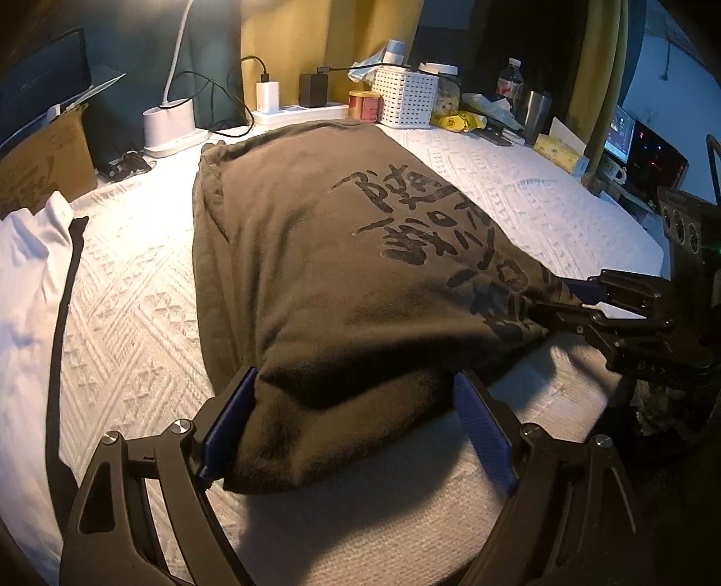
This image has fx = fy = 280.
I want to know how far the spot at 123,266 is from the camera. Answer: 0.154 metres
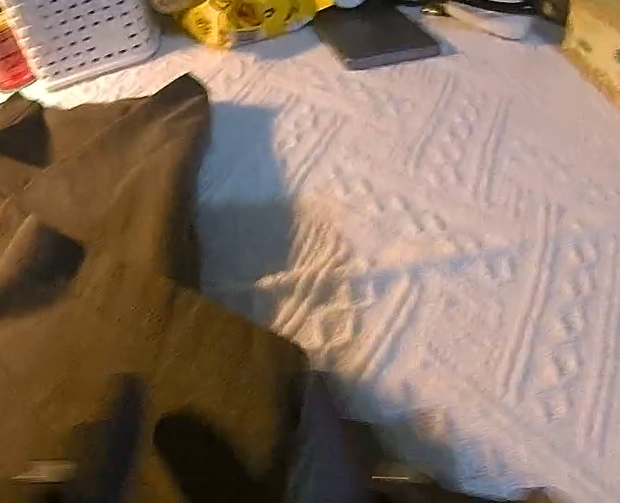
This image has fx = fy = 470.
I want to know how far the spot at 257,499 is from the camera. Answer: 0.110 metres
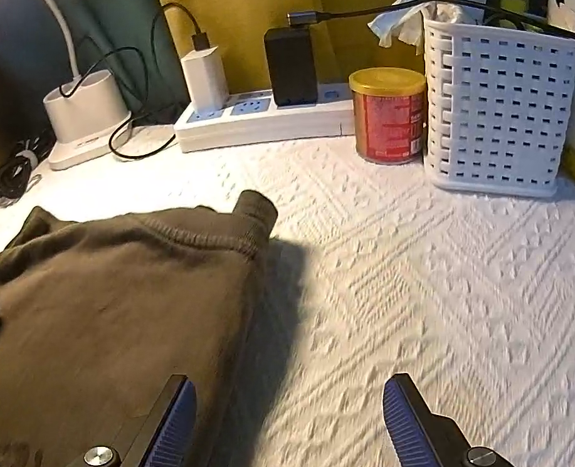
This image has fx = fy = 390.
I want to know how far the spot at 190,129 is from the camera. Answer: 0.327 metres
